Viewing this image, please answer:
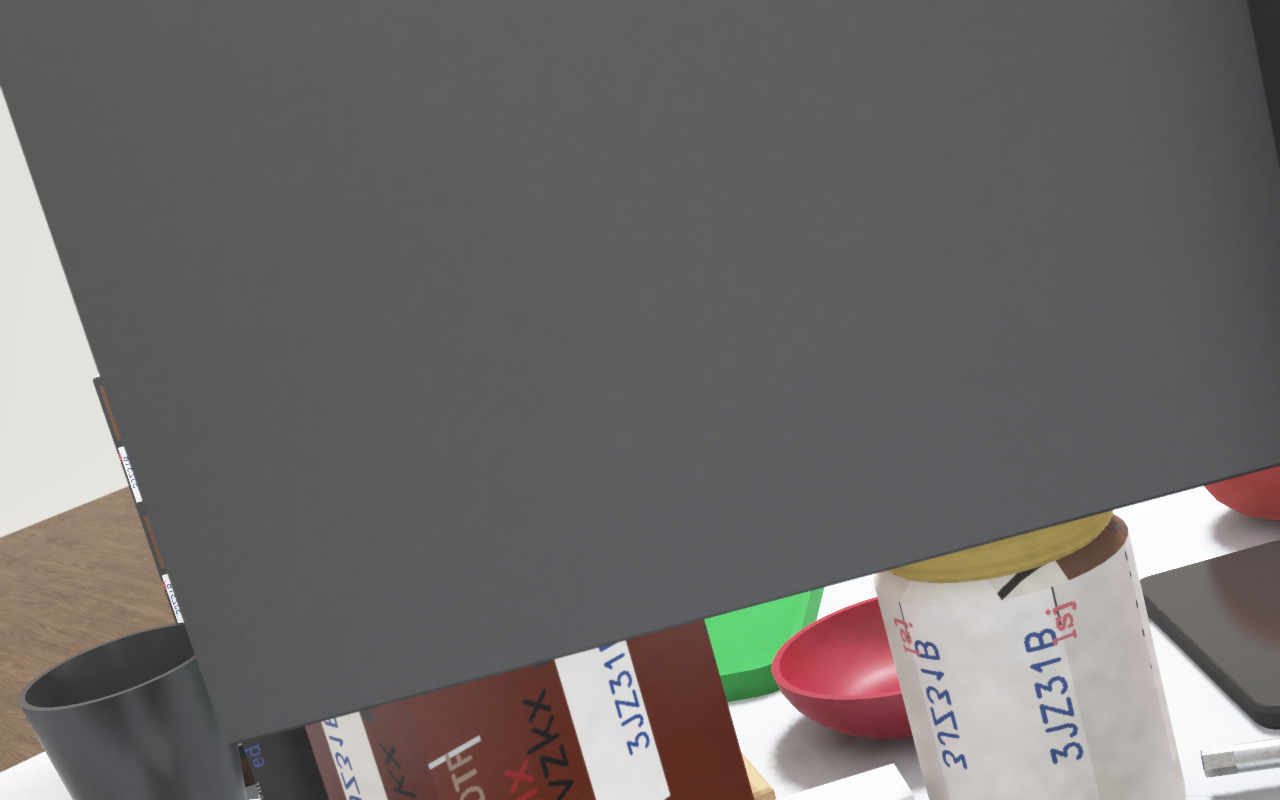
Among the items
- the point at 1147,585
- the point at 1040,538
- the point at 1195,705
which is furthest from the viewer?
the point at 1147,585

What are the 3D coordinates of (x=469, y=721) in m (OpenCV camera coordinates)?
(-0.043, 0.081, 0.477)

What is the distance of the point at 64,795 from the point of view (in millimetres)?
873

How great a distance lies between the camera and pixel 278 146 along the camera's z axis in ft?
1.33

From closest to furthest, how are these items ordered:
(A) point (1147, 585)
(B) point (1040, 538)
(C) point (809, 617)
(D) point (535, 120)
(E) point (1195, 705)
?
(D) point (535, 120) < (B) point (1040, 538) < (E) point (1195, 705) < (A) point (1147, 585) < (C) point (809, 617)

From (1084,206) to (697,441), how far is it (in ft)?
0.32

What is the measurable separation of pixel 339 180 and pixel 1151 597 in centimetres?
43.8

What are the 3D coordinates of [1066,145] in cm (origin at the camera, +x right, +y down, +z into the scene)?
(9.2, -5.5, 41.0)

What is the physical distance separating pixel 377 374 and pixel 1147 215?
0.563ft

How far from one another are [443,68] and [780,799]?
29.9 cm

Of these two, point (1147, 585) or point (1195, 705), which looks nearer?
point (1195, 705)

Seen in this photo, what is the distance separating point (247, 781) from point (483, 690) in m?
0.38

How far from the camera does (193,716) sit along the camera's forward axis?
74.1 centimetres

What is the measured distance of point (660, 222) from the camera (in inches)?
16.18

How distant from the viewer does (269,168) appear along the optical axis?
1.332ft

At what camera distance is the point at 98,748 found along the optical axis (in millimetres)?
728

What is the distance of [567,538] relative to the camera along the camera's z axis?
0.43 meters

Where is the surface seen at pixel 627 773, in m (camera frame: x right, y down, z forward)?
(-0.003, 0.100, 0.509)

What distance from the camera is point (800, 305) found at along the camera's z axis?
416 millimetres

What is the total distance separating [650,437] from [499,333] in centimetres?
4.1

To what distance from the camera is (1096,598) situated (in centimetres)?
54.9

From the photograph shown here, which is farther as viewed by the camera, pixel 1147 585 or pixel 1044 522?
pixel 1147 585

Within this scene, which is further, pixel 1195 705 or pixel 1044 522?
pixel 1195 705
